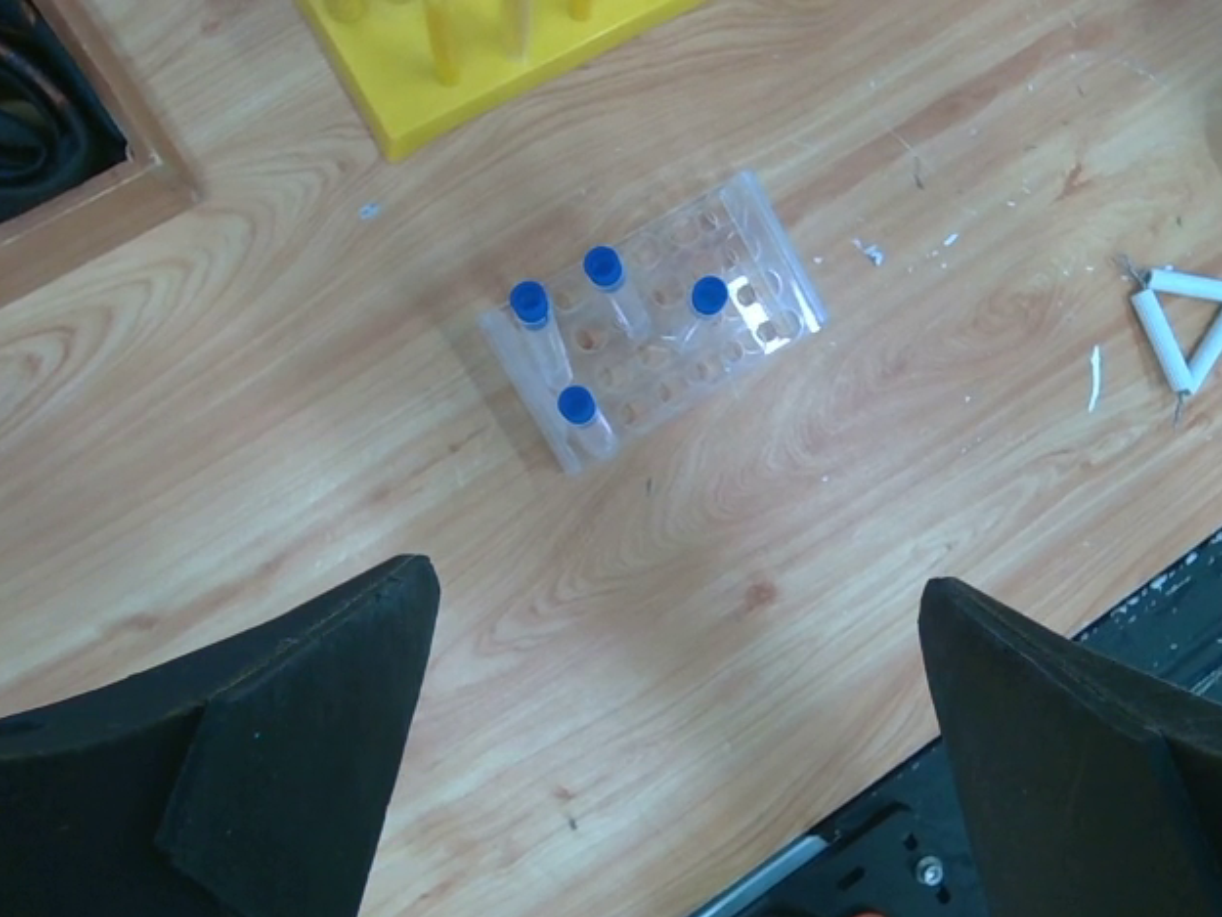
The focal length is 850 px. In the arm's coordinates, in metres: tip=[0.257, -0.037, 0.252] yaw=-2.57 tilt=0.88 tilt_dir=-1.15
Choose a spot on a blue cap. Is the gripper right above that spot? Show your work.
Blue cap: pixel (603, 264)
Going straight down, the gripper lands at: (586, 512)
Gap right in the picture ≈ -0.001 m
Gap up in the picture ≈ 0.093 m
Picture right, in the arm's axes = (cos(yaw), sin(yaw)) = (cos(-2.57), sin(-2.57)) = (-0.841, -0.541)
Picture up, in the arm's axes = (-sin(yaw), cos(yaw)) = (0.541, -0.841)
Move = gap right * picture right + gap up * picture up = -0.001 * (-0.841, -0.541) + 0.093 * (0.541, -0.841) = (0.051, -0.078) m
New position = tip + move = (0.257, -0.037) + (0.051, -0.078) = (0.308, -0.115) m
Distance to move = sqrt(0.051^2 + (-0.078)^2) = 0.093 m
Lined up (within 0.02 m)? 0.093 >= 0.02, so no
